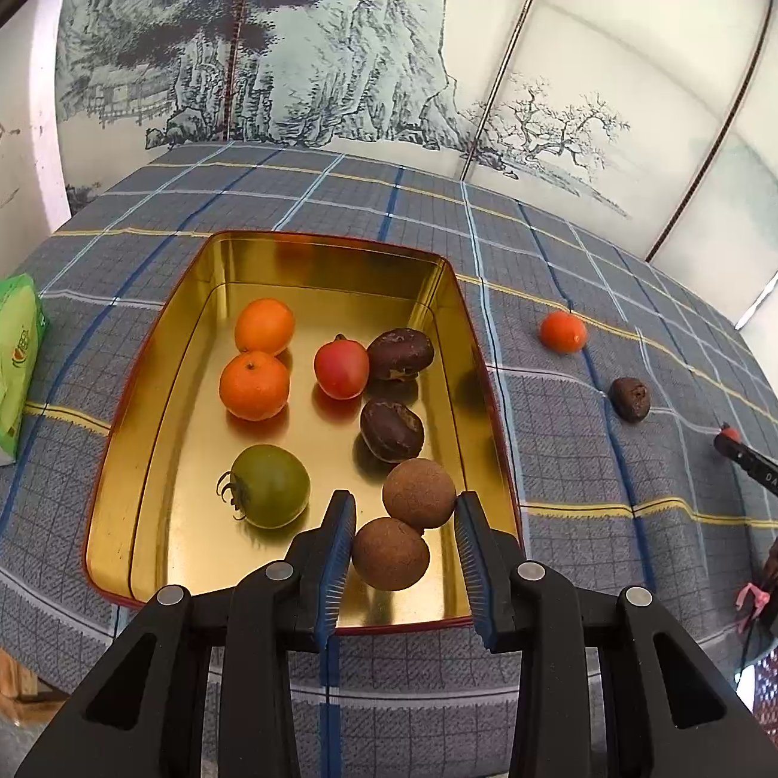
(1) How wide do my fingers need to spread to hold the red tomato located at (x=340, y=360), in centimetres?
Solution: The red tomato located at (x=340, y=360): about 3.1 cm.
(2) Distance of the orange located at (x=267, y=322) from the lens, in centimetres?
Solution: Somewhere near 20.0 cm.
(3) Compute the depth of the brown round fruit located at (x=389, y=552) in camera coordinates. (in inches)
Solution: It's about 4.1 in away.
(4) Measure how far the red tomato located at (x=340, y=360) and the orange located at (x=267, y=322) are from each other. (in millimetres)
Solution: roughly 50 mm
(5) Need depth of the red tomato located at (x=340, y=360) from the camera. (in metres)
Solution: 0.201 m from the camera.
